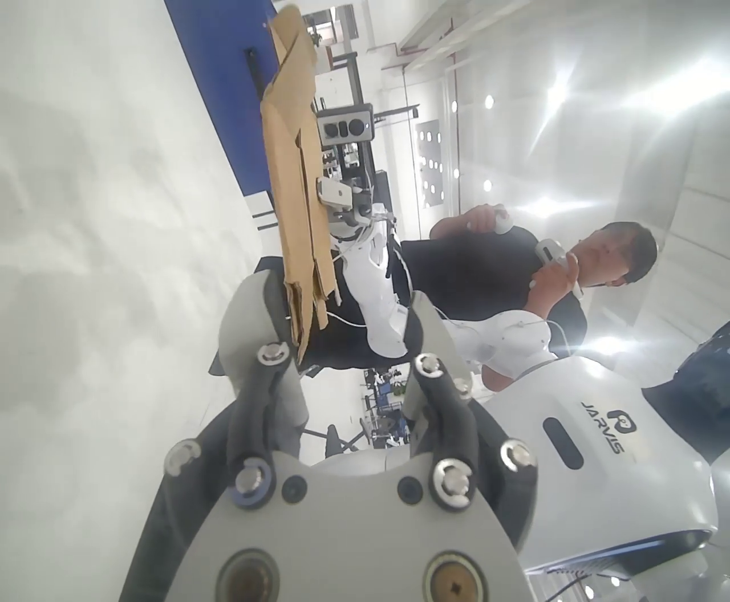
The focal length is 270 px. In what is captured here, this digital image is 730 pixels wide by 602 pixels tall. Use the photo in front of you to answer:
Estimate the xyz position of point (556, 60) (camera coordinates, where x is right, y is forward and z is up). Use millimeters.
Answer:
(3355, 4114, 3994)

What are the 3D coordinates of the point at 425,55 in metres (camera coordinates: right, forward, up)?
(1.577, 5.754, 5.438)

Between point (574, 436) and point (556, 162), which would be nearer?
point (574, 436)

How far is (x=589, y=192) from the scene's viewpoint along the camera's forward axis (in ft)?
14.316

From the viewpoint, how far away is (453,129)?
620.8 centimetres

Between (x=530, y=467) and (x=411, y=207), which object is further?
(x=411, y=207)

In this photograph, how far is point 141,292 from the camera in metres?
0.265

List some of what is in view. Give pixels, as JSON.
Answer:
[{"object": "carton", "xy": [293, 170]}]

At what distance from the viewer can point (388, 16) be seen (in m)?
5.273

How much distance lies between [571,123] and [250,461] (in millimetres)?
6343

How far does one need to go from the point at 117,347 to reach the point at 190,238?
0.194m

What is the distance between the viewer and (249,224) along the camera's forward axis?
0.592 metres

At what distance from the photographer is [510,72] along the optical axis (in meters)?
4.825

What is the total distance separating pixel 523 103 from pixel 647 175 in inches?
96.79

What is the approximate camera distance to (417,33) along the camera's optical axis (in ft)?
18.213

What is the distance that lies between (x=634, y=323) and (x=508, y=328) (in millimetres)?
5468

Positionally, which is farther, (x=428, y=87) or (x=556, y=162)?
(x=428, y=87)

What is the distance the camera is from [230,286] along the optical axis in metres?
0.450
